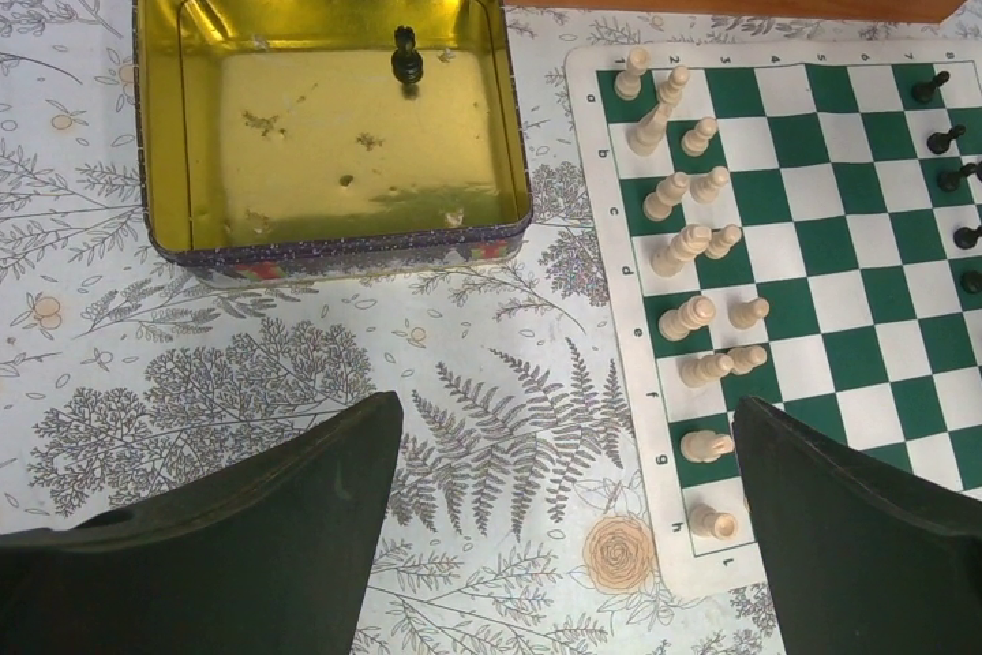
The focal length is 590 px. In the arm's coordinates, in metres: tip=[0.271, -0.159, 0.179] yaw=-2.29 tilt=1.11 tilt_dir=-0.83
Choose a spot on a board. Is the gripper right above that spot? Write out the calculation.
Board: at (883, 369)
Spot straight below the gripper: (505, 438)
Gap right in the image ≈ 0.235 m
Gap up in the image ≈ 0.045 m
Image right, in the arm's axes = (cos(yaw), sin(yaw)) = (cos(-2.29), sin(-2.29)) = (-0.659, -0.752)
Image up, in the arm's axes = (-sin(yaw), cos(yaw)) = (0.752, -0.659)
Move = gap right × image right + gap up × image up = 0.235 × (-0.659, -0.752) + 0.045 × (0.752, -0.659) = (-0.121, -0.206) m
Target = tip + move = (0.271, -0.159) + (-0.121, -0.206) = (0.150, -0.365) m
Length of the move = √((-0.121)² + (-0.206)²) = 0.239 m
Lined up (within 0.02 m)? 0.239 ≥ 0.02, so no
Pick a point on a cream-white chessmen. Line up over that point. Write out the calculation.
Cream-white chessmen: at (637, 60)
Spot straight below the gripper: (505, 438)
Gap right in the image ≈ 0.066 m
Gap up in the image ≈ 0.216 m
Image right, in the arm's axes = (cos(yaw), sin(yaw)) = (cos(-2.29), sin(-2.29)) = (-0.659, -0.752)
Image up, in the arm's axes = (-sin(yaw), cos(yaw)) = (0.752, -0.659)
Move = gap right × image right + gap up × image up = 0.066 × (-0.659, -0.752) + 0.216 × (0.752, -0.659) = (0.119, -0.192) m
Target = tip + move = (0.271, -0.159) + (0.119, -0.192) = (0.390, -0.351) m
Length of the move = √(0.119² + (-0.192)²) = 0.226 m
Lined up to begin with (within 0.02 m)? 0.226 ≥ 0.02, so no
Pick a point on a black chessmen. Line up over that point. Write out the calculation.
Black chessmen: at (926, 88)
Spot straight below the gripper: (505, 438)
Gap right in the image ≈ 0.288 m
Gap up in the image ≈ 0.247 m
Image right, in the arm's axes = (cos(yaw), sin(yaw)) = (cos(-2.29), sin(-2.29)) = (-0.659, -0.752)
Image up, in the arm's axes = (-sin(yaw), cos(yaw)) = (0.752, -0.659)
Move = gap right × image right + gap up × image up = 0.288 × (-0.659, -0.752) + 0.247 × (0.752, -0.659) = (-0.004, -0.379) m
Target = tip + move = (0.271, -0.159) + (-0.004, -0.379) = (0.267, -0.538) m
Length of the move = √((-0.004)² + (-0.379)²) = 0.379 m
Lined up to begin with (within 0.02 m)? 0.379 ≥ 0.02, so no
